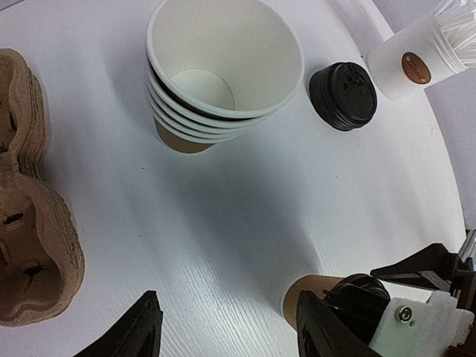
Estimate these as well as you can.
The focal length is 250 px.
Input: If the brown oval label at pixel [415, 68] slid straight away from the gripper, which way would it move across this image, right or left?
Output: Right
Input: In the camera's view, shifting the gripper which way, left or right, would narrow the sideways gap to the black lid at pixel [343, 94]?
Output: Right
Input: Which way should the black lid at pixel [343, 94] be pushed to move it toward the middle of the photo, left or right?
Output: Left
